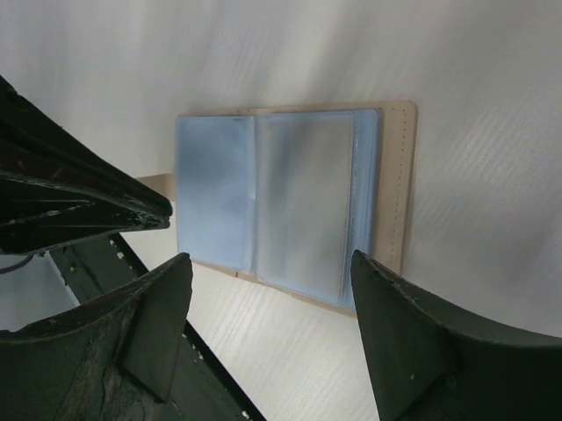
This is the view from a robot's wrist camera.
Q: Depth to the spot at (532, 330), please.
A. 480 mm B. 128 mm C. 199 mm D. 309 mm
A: B.
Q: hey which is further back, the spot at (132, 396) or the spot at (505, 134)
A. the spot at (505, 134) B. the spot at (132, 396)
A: A.
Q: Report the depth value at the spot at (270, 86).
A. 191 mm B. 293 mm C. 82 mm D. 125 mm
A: A.
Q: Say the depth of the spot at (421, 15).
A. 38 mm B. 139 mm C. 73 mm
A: B.
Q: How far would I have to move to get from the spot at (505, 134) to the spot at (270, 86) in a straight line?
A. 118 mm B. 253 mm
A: A.
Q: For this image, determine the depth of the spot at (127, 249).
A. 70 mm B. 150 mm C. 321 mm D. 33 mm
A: C.
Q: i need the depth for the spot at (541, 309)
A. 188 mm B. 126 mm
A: B.
